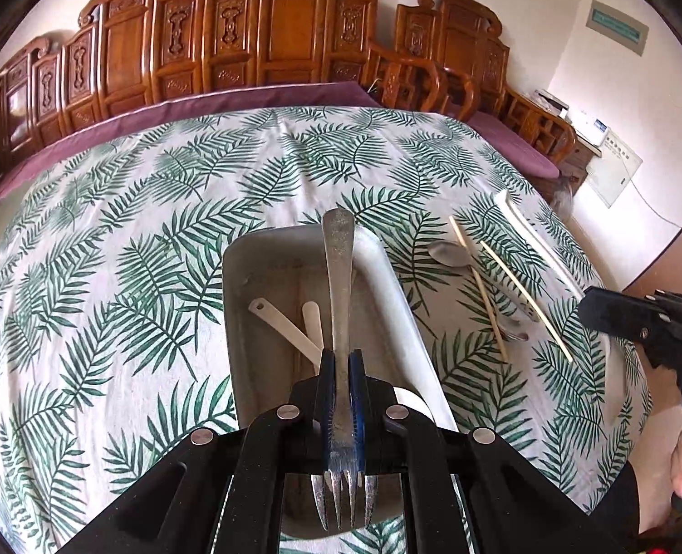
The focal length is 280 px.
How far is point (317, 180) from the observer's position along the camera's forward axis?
345 mm

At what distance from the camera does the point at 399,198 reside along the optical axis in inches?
13.74

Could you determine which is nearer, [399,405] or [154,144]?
[399,405]

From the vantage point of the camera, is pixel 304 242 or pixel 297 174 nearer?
pixel 304 242

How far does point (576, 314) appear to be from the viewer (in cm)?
28.6

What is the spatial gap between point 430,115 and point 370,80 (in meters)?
0.560

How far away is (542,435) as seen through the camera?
18.7 cm

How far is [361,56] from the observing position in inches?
35.96

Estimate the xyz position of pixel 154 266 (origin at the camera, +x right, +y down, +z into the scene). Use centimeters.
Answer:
(-18.6, -1.3, 23.4)

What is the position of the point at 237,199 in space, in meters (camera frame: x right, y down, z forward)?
(-0.121, -0.092, 0.305)

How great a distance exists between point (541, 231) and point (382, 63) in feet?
2.933

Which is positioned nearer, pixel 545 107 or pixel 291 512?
pixel 291 512

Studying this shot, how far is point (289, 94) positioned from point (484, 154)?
699mm

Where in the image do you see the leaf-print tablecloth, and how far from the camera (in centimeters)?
(139,216), 27.1 centimeters

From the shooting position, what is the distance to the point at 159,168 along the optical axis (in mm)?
331

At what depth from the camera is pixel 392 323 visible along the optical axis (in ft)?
0.705

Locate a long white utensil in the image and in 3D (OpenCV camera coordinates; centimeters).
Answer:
(538, 243), at (30.8, -5.6, 35.6)

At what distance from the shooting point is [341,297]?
0.473 ft

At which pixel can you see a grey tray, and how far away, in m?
(261, 261), 0.226 m

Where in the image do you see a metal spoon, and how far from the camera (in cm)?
(449, 254), 30.1 cm

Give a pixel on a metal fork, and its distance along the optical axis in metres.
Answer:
(338, 270), 0.150 metres

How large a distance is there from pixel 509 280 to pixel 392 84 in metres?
0.843
